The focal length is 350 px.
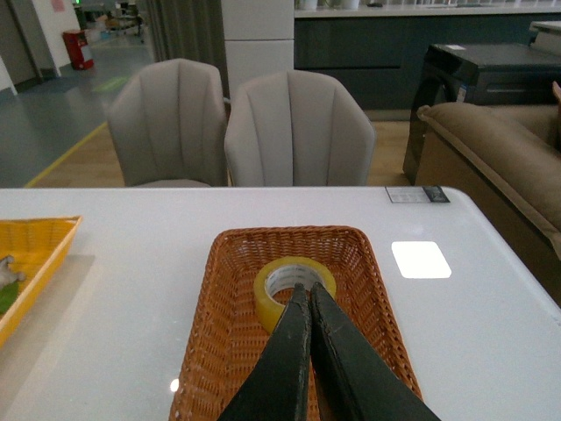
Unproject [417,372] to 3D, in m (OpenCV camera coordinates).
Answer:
(0.174, 0.200, 0.439)

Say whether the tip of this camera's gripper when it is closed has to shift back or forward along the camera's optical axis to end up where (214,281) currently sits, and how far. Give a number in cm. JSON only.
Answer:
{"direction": "forward", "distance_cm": 39.2}

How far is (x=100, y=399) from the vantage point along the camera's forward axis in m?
0.417

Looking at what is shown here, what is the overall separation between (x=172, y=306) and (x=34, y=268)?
266mm

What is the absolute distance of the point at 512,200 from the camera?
1056 mm

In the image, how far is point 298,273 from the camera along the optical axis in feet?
1.670

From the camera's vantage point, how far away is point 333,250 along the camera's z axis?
574 mm

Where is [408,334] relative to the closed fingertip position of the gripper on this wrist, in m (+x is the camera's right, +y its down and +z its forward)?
(0.171, 0.145, 0.384)

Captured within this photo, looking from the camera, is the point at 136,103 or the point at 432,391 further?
the point at 136,103

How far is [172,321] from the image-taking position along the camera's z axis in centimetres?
50.4

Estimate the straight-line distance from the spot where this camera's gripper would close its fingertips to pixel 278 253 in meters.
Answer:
0.476

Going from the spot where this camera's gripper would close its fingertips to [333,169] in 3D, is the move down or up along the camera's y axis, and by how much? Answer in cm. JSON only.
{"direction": "up", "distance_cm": 16.6}

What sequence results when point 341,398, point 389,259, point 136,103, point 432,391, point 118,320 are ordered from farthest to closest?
point 136,103 → point 389,259 → point 118,320 → point 432,391 → point 341,398

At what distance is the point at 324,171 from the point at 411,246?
545mm

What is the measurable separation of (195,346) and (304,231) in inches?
9.93

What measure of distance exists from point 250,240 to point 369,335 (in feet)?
0.769

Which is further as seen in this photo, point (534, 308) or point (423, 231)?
point (423, 231)

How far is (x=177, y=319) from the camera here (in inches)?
19.94

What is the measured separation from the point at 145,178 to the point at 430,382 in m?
1.335

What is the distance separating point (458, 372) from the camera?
0.445 m

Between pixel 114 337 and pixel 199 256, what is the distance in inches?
7.45

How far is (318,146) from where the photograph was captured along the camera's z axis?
1.111m

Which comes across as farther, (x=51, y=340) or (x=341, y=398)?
(x=51, y=340)

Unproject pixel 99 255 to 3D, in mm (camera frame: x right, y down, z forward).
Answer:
(-328, 75, 628)

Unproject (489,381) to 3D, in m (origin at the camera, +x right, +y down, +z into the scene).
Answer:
(0.265, 0.212, 0.439)

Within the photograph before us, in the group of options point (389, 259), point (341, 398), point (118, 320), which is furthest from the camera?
point (389, 259)

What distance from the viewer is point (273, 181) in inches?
46.74
